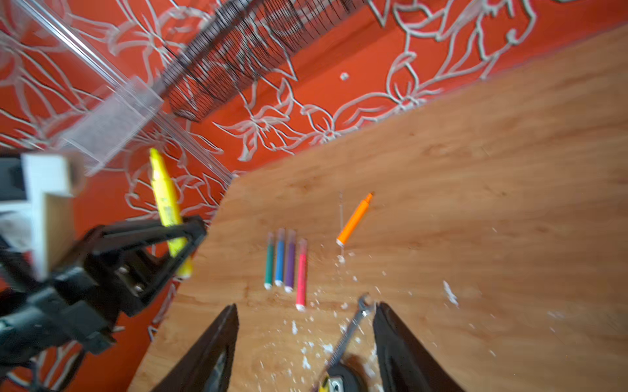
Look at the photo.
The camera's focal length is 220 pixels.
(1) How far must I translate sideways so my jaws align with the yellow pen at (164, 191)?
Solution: left by 12.4 cm
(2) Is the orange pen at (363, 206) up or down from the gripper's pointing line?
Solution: down
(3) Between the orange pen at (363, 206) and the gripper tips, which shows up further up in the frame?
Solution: the orange pen at (363, 206)
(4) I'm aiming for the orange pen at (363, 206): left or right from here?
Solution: right
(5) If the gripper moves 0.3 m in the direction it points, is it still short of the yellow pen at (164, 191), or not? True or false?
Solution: false
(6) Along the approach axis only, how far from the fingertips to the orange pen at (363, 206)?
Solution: roughly 31.9 cm
